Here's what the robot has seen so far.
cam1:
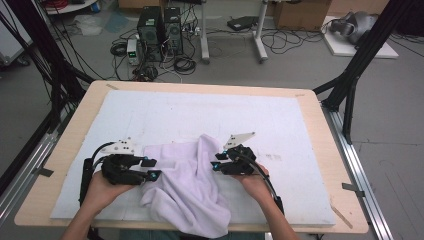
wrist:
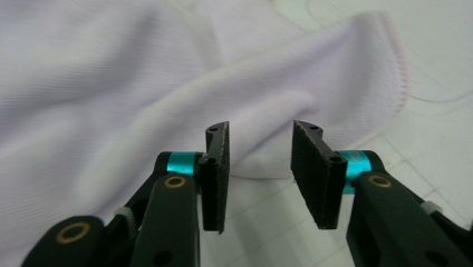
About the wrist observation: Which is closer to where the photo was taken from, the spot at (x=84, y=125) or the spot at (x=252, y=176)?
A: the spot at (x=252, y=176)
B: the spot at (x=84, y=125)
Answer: A
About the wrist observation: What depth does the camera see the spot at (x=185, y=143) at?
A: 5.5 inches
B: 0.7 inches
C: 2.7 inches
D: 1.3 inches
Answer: A
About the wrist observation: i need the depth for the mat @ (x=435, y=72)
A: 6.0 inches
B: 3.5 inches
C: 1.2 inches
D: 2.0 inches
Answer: A
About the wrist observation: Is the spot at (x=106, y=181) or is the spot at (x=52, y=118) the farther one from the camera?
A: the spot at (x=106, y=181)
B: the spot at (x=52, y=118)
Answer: B
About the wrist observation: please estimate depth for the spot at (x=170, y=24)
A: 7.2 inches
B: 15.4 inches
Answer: A
